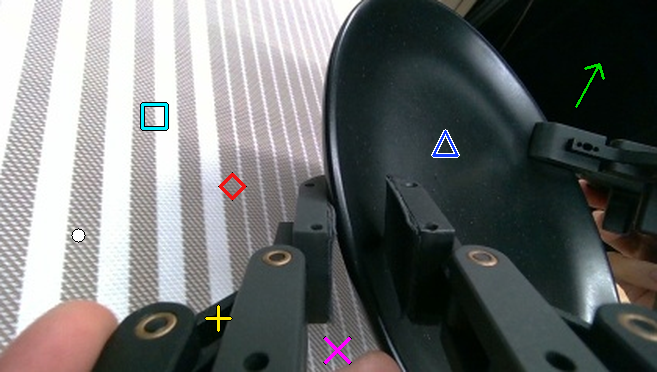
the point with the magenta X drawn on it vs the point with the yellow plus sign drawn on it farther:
point with the magenta X drawn on it
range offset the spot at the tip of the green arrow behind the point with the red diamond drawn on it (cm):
85.2
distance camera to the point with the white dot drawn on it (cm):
13.9
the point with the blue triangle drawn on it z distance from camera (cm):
18.9
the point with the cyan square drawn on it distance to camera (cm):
18.3
